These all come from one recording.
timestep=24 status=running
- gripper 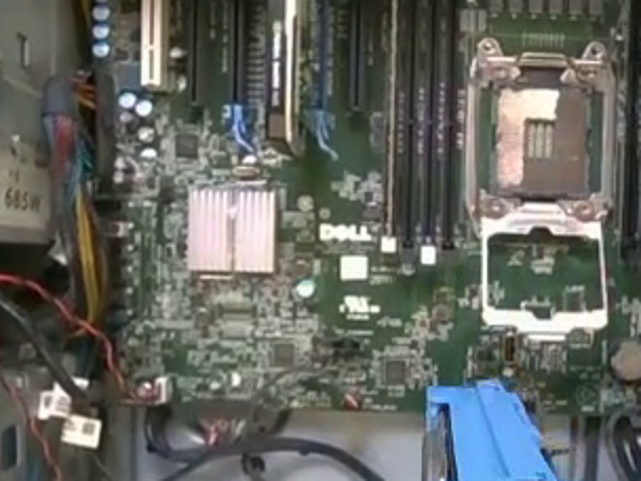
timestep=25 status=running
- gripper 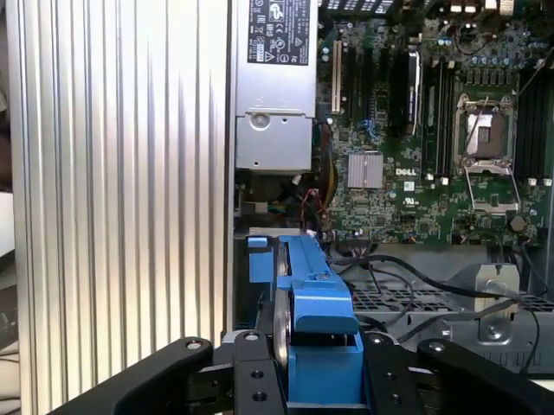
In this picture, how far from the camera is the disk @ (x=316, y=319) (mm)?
92 millimeters.
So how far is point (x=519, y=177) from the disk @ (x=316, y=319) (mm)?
468 millimeters.
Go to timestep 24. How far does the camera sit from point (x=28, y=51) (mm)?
397 millimeters.
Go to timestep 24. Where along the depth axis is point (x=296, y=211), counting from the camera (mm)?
438 millimeters.
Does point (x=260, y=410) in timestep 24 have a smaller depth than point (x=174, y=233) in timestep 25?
No.
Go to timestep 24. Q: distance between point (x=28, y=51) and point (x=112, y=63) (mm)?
55 millimeters.
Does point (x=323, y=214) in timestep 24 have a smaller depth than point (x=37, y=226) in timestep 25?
No.
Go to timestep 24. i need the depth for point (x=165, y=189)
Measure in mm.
443 millimeters.
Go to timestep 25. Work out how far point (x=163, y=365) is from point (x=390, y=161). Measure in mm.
399 millimeters.
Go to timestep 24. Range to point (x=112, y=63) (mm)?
445 millimeters.
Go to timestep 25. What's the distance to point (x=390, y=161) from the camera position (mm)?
433 millimeters.
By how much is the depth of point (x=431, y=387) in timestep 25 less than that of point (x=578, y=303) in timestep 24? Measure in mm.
327 millimeters.
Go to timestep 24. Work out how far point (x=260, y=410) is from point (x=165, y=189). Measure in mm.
125 millimeters.
